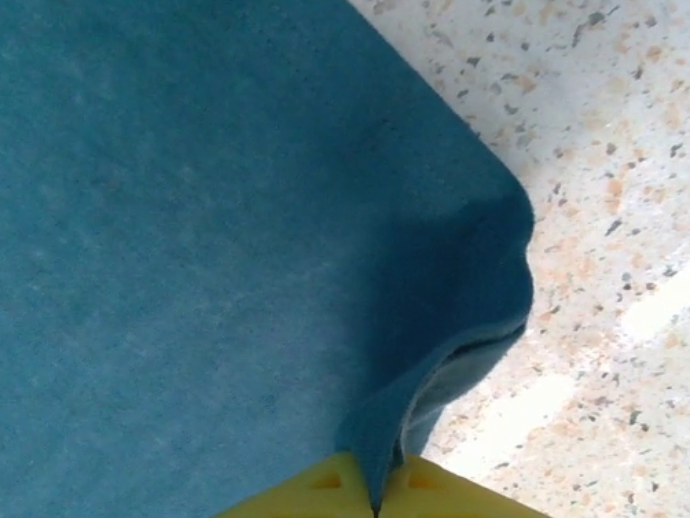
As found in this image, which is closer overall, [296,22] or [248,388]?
[296,22]

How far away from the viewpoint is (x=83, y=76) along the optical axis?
0.134 m

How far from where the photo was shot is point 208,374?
0.149 meters

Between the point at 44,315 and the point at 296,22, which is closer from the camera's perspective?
the point at 296,22

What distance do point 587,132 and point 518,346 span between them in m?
0.054

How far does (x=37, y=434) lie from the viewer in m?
0.163

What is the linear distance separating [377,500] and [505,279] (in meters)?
0.071

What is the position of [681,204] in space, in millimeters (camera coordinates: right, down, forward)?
(77, -13, 120)

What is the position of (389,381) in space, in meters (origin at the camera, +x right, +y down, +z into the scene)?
(0.012, 0.032, 0.141)

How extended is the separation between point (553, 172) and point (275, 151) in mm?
66

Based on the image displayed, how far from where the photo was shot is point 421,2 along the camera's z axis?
120mm

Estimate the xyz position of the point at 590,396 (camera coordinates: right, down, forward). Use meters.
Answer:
(0.063, 0.035, 0.134)

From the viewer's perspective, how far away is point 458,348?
12.4cm

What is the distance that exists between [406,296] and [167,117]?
0.073 metres

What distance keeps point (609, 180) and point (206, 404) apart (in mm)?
120

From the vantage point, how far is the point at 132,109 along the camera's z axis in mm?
134

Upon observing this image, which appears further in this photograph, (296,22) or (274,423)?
(274,423)

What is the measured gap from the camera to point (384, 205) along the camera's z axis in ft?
0.427

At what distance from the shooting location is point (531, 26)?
0.117 meters

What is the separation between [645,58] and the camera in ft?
0.376

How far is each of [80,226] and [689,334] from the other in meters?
0.157
